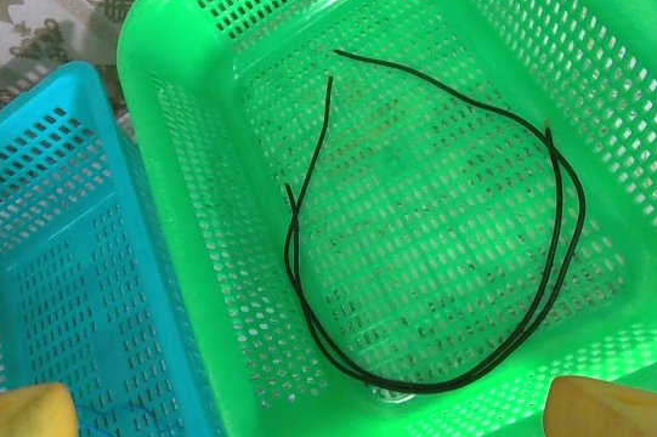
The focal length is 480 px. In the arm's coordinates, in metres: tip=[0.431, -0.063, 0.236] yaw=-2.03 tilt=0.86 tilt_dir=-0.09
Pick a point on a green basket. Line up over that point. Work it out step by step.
Green basket: pixel (216, 334)
Spot straight below the gripper: (448, 397)
Gap right in the image: about -0.102 m
Gap up in the image: about 0.033 m
Image right, in the arm's axes = (cos(yaw), sin(yaw)) = (cos(-2.03), sin(-2.03)) = (-0.443, -0.896)
Image up, in the arm's axes = (-sin(yaw), cos(yaw)) = (0.896, -0.443)
Move = gap right * image right + gap up * image up = -0.102 * (-0.443, -0.896) + 0.033 * (0.896, -0.443) = (0.075, 0.077) m
New position = tip + move = (0.431, -0.063) + (0.075, 0.077) = (0.506, 0.014) m
Length of the move = sqrt(0.075^2 + 0.077^2) = 0.107 m
Lined up already (within 0.02 m)? 0.107 >= 0.02, so no
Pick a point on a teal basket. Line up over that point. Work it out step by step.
Teal basket: pixel (22, 249)
Spot straight below the gripper: (448, 397)
Gap right in the image: about -0.378 m
Gap up in the image: about 0.138 m
Image right, in the arm's axes = (cos(yaw), sin(yaw)) = (cos(-2.03), sin(-2.03)) = (-0.443, -0.896)
Image up, in the arm's axes = (-sin(yaw), cos(yaw)) = (0.896, -0.443)
Move = gap right * image right + gap up * image up = -0.378 * (-0.443, -0.896) + 0.138 * (0.896, -0.443) = (0.291, 0.278) m
New position = tip + move = (0.431, -0.063) + (0.291, 0.278) = (0.722, 0.215) m
Length of the move = sqrt(0.291^2 + 0.278^2) = 0.402 m
Lined up already (within 0.02 m)? 0.402 >= 0.02, so no
